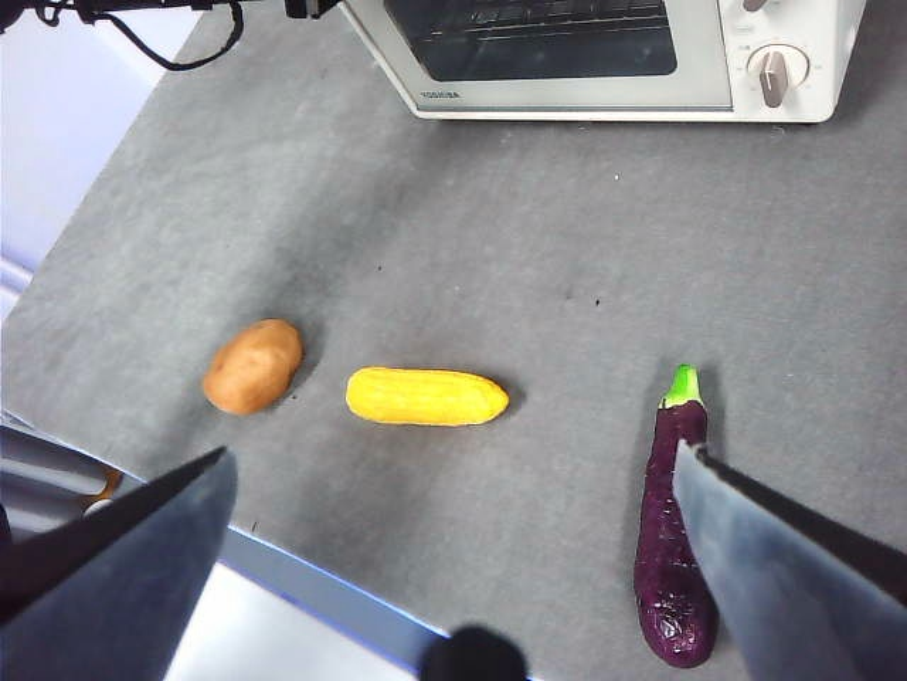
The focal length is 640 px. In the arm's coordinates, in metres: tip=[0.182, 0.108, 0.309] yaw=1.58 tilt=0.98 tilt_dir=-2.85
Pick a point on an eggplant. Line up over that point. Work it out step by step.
Eggplant: at (678, 613)
Going straight down, the gripper lands at: (647, 628)
Gap right in the picture ≈ 0.017 m
Gap up in the picture ≈ 0.006 m
Picture right, in the arm's axes = (cos(yaw), sin(yaw)) = (cos(1.58), sin(1.58)) = (-0.009, 1.000)
Picture up, in the arm's axes = (-sin(yaw), cos(yaw)) = (-1.000, -0.009)
Move = gap right × picture right + gap up × picture up = 0.017 × (-0.009, 1.000) + 0.006 × (-1.000, -0.009) = (-0.006, 0.017) m
Goal = tip + move = (0.182, 0.108) + (-0.006, 0.017) = (0.176, 0.125) m
Distance to move = √((-0.006)² + 0.017²) = 0.018 m
Lined up before moving (within 0.02 m)? 0.018 < 0.02, so yes
